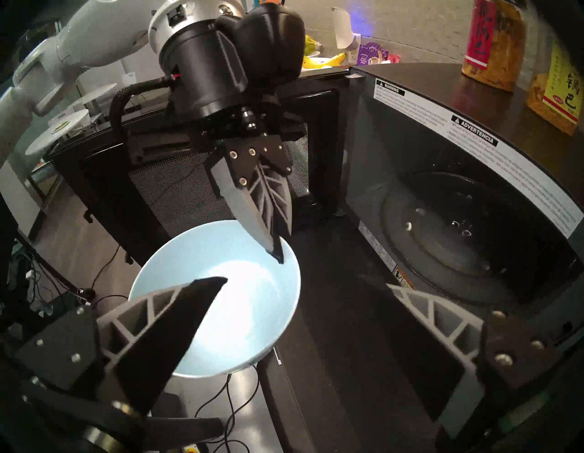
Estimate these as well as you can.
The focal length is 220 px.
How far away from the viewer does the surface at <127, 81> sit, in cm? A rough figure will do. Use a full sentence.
Seen from the camera, the surface at <127, 81> lies at a depth of 316 cm.
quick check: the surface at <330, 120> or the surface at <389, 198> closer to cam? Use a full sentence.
Looking at the surface at <330, 120> and the surface at <389, 198>, what sits nearer the lens is the surface at <330, 120>.
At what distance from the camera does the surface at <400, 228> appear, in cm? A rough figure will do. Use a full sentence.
From the viewpoint of this photo, the surface at <400, 228> is 41 cm away.
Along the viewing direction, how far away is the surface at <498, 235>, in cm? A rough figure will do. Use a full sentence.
The range from the camera to the surface at <498, 235> is 38 cm.
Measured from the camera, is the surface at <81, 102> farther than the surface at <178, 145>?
yep
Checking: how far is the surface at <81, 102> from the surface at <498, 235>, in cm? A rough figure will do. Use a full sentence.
The vector from the surface at <81, 102> to the surface at <498, 235> has a length of 462 cm.
